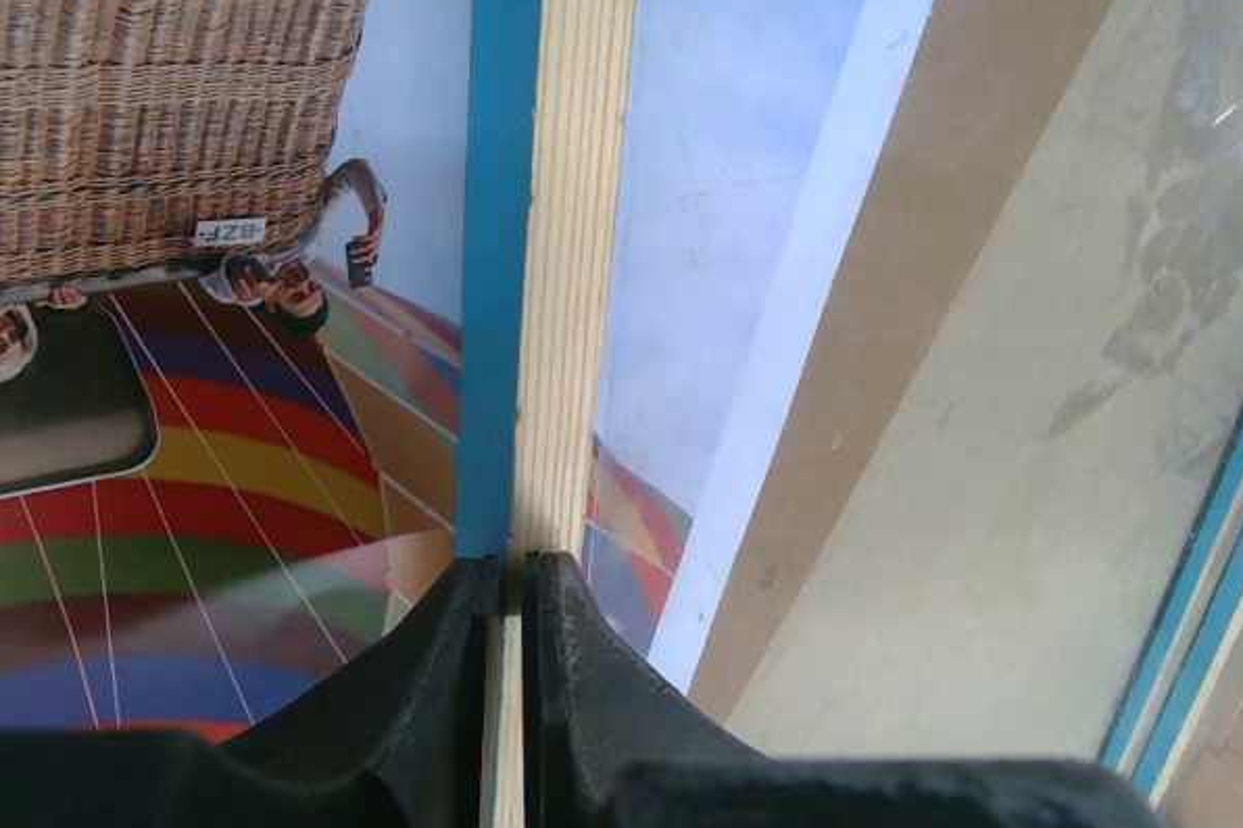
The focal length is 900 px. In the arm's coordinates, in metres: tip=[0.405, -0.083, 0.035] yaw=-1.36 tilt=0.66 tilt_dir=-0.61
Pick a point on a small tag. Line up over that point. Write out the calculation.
Small tag: pixel (226, 234)
Going straight down, the gripper lands at: (468, 524)
Offset right in the picture ≈ -0.036 m
Offset up in the picture ≈ 0.056 m
Picture right, in the arm's axes = (cos(yaw), sin(yaw)) = (cos(-1.36), sin(-1.36)) = (0.209, -0.978)
Picture up, in the arm's axes = (-sin(yaw), cos(yaw)) = (0.978, 0.209)
Move = offset right × picture right + offset up × picture up = -0.036 × (0.209, -0.978) + 0.056 × (0.978, 0.209) = (0.047, 0.047) m
Target = tip + move = (0.405, -0.083) + (0.047, 0.047) = (0.452, -0.036) m
Length of the move = √(0.047² + 0.047²) = 0.066 m
Lined up already (within 0.02 m)? 0.066 ≥ 0.02, so no
